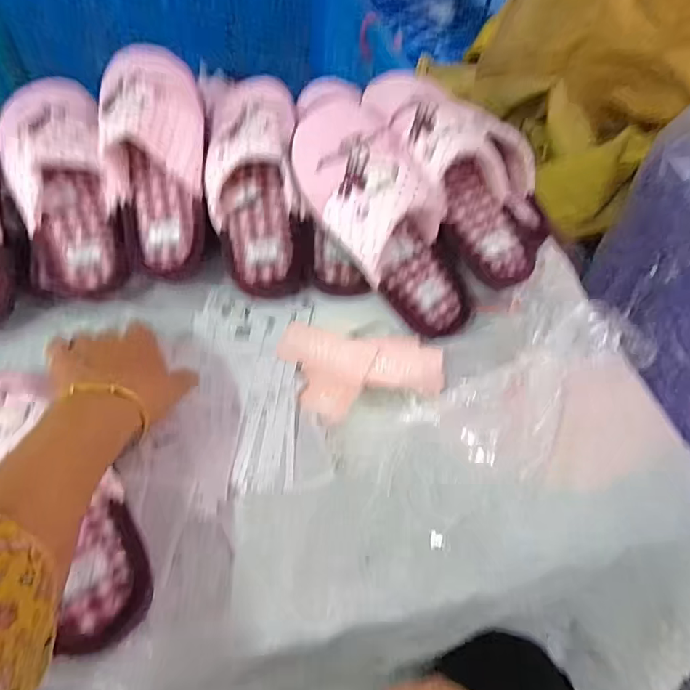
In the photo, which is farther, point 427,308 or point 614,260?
point 614,260

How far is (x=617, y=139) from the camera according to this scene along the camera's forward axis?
3.280 ft

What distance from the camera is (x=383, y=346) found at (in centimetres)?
50.8

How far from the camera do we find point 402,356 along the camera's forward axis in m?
0.501

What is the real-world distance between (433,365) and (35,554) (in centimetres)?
34.9

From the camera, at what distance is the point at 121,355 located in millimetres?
410

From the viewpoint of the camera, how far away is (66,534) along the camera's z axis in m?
0.294

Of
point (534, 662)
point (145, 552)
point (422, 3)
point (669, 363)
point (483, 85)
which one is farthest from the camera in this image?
point (422, 3)

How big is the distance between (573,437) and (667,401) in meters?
0.548

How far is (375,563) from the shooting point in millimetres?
395

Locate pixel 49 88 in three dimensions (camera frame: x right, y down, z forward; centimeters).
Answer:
(-32.7, -28.4, 56.3)

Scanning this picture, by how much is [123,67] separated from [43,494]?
453 millimetres

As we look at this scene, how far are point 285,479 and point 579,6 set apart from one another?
124.8 cm

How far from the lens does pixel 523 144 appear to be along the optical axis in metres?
0.628

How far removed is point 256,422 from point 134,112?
1.081 feet

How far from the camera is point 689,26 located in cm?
96.3

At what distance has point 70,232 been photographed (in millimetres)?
525

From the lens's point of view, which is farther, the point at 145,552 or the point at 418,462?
the point at 418,462

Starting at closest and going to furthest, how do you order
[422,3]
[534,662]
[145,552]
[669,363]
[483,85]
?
1. [145,552]
2. [534,662]
3. [669,363]
4. [483,85]
5. [422,3]

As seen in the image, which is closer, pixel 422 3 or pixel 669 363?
pixel 669 363

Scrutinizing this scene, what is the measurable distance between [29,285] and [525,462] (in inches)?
20.27

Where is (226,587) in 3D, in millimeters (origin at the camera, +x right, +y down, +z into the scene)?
(-89, 182, 381)

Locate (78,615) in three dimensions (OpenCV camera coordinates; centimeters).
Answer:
(-17.9, 18.2, 34.2)
